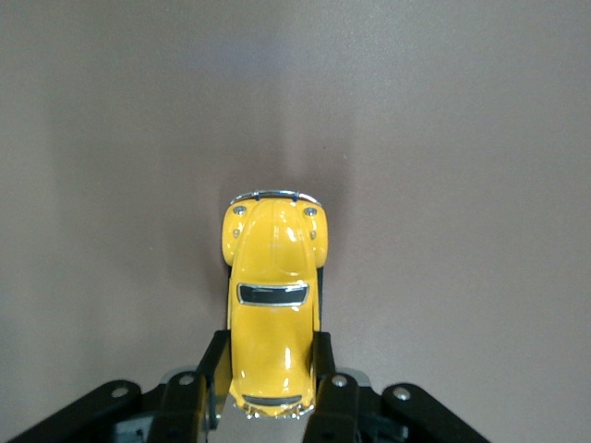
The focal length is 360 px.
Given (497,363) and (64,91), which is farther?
(497,363)

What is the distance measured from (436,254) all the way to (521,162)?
0.201 ft

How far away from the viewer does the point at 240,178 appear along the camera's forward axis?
0.17 metres

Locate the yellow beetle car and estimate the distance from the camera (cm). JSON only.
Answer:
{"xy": [272, 309], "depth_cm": 14.7}

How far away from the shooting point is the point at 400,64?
0.17 metres

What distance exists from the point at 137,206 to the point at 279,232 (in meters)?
0.07

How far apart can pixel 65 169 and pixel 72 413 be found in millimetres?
115

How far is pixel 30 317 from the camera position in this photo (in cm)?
17.9

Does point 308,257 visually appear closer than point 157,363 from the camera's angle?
Yes

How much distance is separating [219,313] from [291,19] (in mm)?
145

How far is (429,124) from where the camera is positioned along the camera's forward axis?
0.561ft

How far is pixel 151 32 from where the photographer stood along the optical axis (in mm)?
160

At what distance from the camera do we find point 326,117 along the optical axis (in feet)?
0.55

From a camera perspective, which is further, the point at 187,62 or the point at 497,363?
the point at 497,363

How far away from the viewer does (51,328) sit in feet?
0.59

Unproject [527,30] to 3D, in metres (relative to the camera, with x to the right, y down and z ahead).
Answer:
(0.108, -0.090, 0.166)

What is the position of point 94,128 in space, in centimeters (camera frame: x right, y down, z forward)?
(-9.5, -4.4, 16.5)

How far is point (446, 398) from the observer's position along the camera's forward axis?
0.640ft
